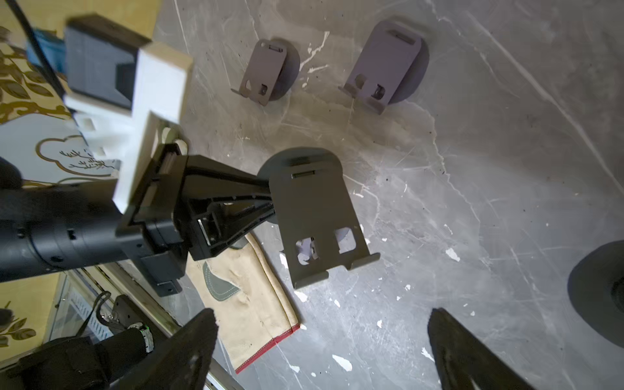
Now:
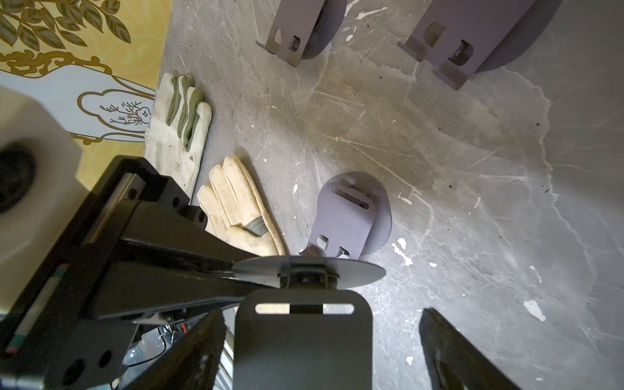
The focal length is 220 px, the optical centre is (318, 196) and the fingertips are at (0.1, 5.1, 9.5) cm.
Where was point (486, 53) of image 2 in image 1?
[393, 91]
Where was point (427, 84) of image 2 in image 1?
[361, 112]
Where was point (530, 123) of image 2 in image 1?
[426, 132]
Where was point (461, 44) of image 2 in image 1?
[377, 87]
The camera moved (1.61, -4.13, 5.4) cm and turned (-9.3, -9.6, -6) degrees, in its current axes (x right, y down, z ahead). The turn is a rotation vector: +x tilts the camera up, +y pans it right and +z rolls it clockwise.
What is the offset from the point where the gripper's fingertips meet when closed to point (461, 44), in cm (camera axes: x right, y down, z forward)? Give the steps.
Match in image 1: (377, 87)
Lens distortion: small, but non-square pixels can throw off triangulation
Depth by eye: about 16.4 cm
Right of the camera: about 10.6 cm
Down from the camera: about -10.6 cm
Offset = (right, down, depth) - fingertips = (10.6, -10.6, 16.4) - (0.1, 5.1, 9.5) = (10.5, -15.7, 6.9) cm
Between the fingers? no
